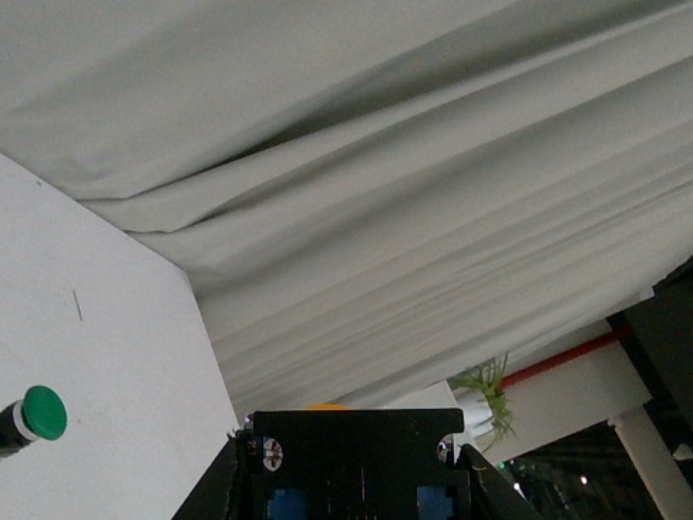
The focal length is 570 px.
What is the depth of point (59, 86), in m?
0.520
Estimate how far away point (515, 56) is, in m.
0.707
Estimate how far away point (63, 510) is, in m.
0.461
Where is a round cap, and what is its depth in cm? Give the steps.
Location: (43, 406)
Opposite edges: (44, 386), (44, 438)
Apparent size = 438 - 386 = 52 px
Physical size ≈ 3.4 cm
Distance from the camera = focal length · physical size / apparent size = 570 · 3.4 / 52 = 37.3 cm
